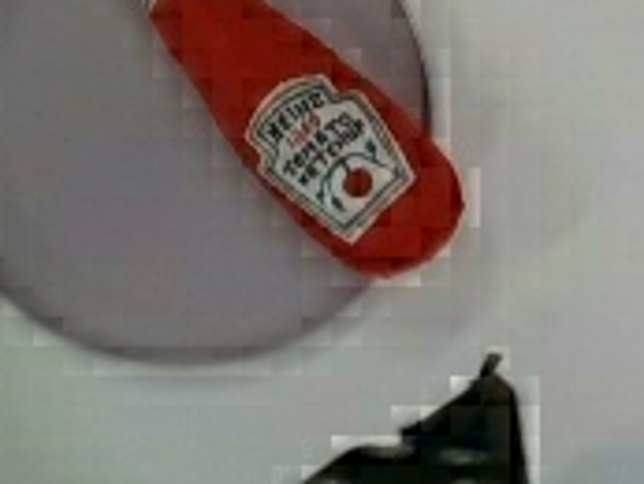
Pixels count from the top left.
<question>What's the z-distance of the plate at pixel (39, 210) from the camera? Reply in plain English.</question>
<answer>That's 0.542 m.</answer>
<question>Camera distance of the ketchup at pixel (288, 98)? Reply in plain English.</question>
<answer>0.503 m, roughly.</answer>
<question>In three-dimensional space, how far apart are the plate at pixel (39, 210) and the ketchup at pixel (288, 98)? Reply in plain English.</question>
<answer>Estimated: 0.129 m.</answer>
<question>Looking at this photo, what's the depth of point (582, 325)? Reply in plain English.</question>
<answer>Estimated at 0.548 m.</answer>
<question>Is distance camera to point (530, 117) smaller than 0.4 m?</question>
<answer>nope</answer>
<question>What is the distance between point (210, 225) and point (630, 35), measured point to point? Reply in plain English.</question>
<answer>It's about 0.219 m.</answer>
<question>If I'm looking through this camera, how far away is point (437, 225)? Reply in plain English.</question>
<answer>Looks like 0.501 m.</answer>
